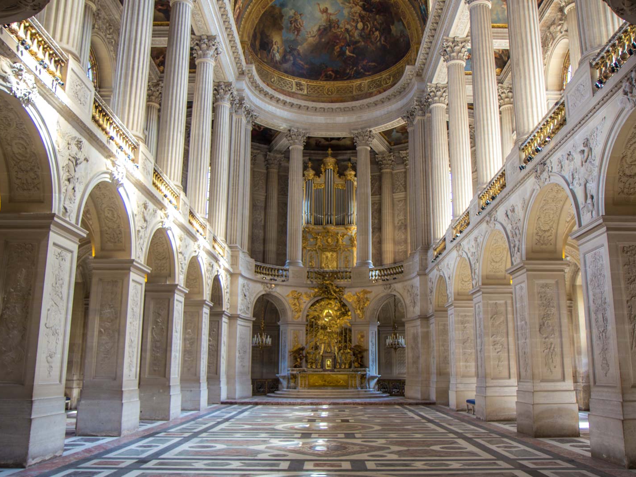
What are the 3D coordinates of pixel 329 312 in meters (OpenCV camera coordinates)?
(0.57, 3.64, 29.85)

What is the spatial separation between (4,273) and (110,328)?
3.96 metres

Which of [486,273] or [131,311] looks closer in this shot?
[131,311]

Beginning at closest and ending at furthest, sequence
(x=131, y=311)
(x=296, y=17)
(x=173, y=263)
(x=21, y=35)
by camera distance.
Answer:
(x=21, y=35), (x=131, y=311), (x=173, y=263), (x=296, y=17)

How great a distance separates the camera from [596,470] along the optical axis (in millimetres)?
8644

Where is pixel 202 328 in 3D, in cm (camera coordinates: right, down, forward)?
(-385, 299, 2031)

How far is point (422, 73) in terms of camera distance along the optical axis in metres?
27.3

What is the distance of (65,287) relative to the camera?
34.7ft

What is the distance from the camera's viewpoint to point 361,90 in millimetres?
32017

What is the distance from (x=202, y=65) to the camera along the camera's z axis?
74.8ft

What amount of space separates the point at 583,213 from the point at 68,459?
946 centimetres

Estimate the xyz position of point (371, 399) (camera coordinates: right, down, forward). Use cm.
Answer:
(228, 684, 2578)

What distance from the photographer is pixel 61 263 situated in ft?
34.3

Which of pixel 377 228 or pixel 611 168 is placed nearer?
pixel 611 168

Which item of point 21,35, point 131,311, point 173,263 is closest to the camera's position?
point 21,35

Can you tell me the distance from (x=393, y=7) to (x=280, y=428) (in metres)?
22.3

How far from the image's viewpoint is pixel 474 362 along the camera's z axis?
807 inches

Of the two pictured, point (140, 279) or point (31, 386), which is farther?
point (140, 279)

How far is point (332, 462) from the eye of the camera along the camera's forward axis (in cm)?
972

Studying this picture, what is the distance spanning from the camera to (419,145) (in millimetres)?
27385

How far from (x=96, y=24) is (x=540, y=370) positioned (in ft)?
59.9

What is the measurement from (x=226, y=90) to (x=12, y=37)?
58.9 feet

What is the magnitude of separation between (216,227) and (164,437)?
11.8 metres
